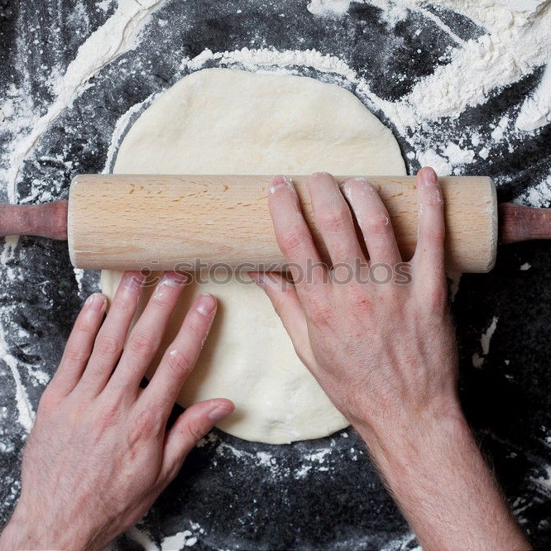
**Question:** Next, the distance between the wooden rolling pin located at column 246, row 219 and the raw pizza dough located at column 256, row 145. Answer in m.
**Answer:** 0.073 m

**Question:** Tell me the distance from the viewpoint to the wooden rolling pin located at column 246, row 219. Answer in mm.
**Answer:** 471 mm

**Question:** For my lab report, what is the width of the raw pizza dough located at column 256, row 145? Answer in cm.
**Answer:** 20.8 cm

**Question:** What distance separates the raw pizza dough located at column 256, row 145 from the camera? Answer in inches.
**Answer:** 20.5 in

